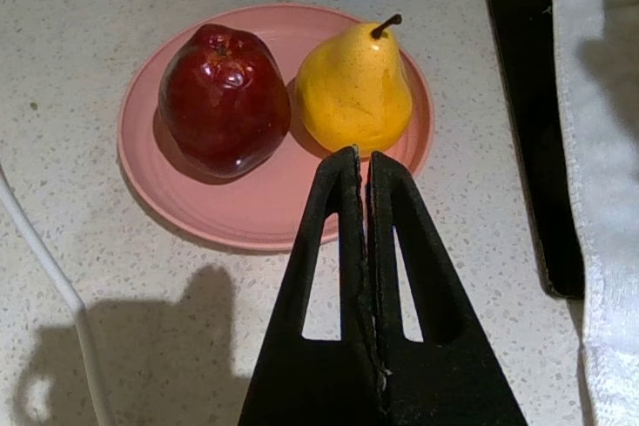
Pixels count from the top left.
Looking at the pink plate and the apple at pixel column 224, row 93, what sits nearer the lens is the apple.
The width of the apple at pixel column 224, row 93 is 2.8 inches.
